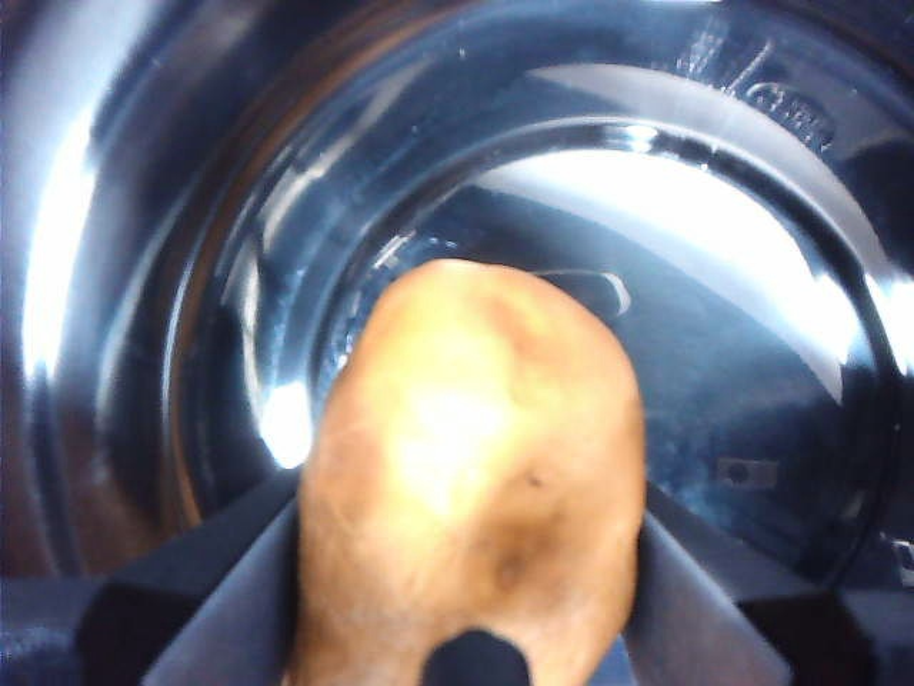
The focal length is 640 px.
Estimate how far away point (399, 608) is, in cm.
8.0
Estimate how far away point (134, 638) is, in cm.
6.2
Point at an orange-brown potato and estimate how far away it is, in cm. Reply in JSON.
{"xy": [471, 496], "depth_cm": 8.0}
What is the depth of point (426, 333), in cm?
8.7
